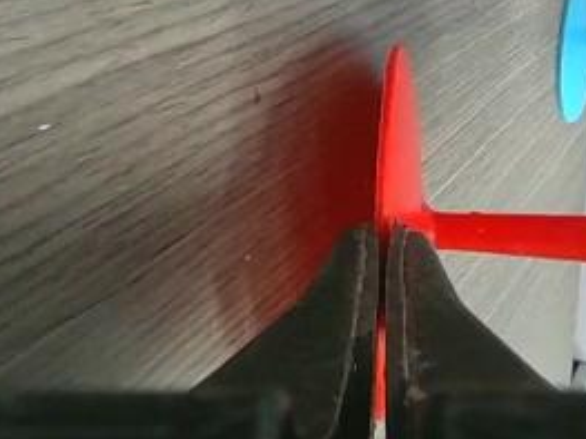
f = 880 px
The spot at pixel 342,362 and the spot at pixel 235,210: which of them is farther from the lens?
The spot at pixel 235,210.
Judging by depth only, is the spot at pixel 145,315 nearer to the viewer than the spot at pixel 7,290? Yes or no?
No.
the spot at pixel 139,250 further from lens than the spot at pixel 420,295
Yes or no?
Yes.
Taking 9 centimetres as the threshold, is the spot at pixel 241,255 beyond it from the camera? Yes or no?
Yes.
